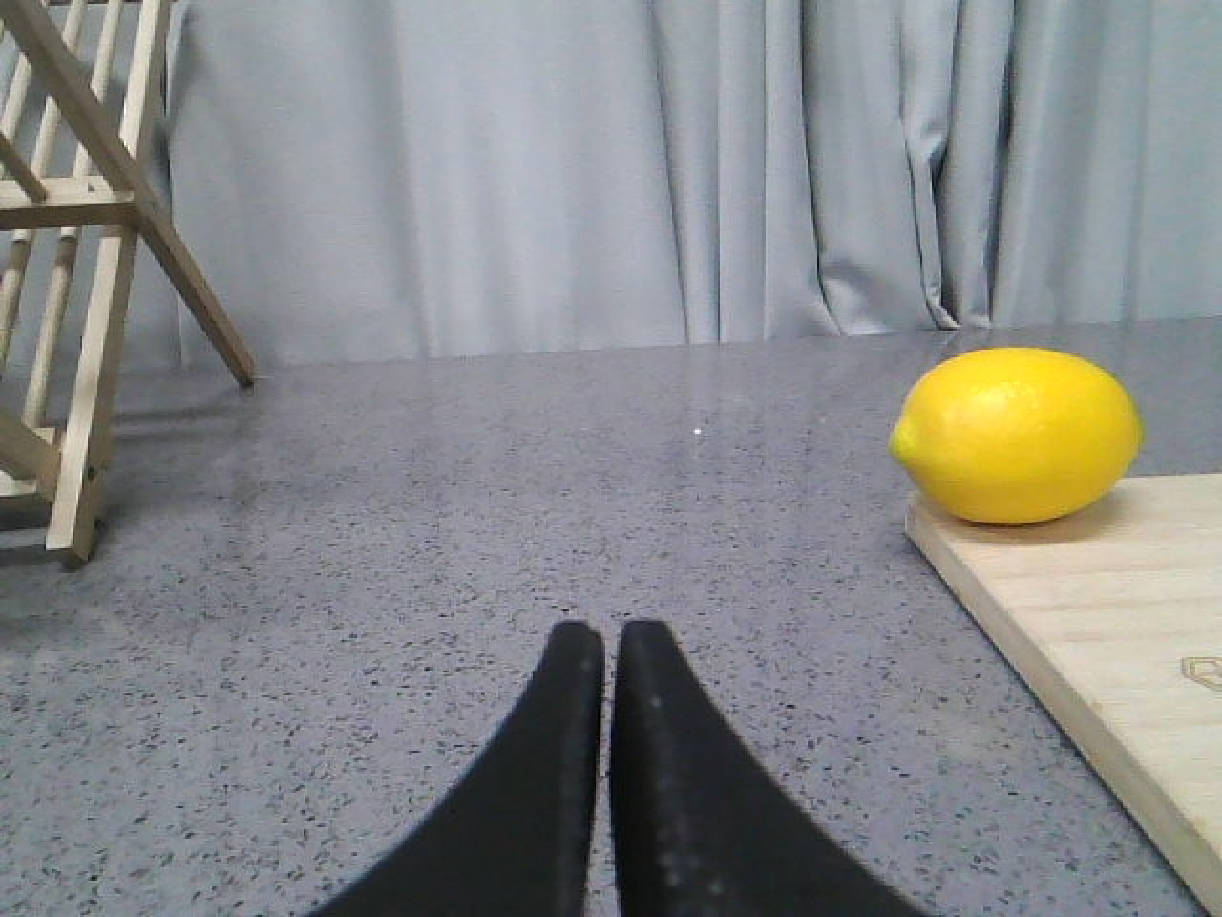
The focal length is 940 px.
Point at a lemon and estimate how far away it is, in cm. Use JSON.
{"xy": [1016, 432], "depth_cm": 31.7}
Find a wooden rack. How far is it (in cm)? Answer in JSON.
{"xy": [77, 251], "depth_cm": 47.1}
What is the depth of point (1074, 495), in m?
0.325
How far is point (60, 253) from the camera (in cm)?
45.9
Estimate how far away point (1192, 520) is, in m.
0.349
